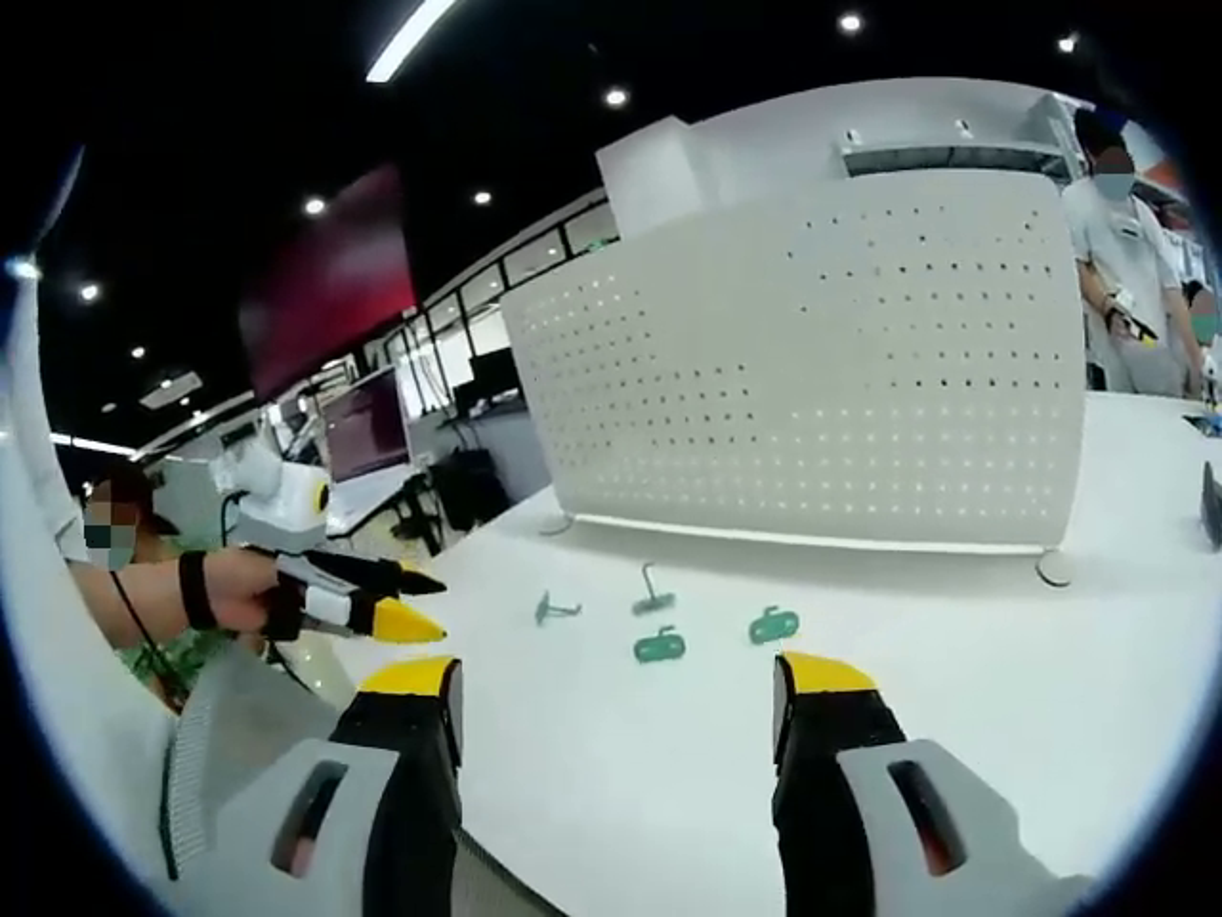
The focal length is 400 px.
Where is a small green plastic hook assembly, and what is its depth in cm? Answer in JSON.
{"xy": [659, 648], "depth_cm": 32.1}
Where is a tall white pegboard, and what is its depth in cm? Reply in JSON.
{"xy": [842, 362], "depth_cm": 32.3}
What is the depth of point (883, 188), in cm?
22.4
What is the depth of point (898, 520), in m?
0.343
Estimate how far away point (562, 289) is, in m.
0.480
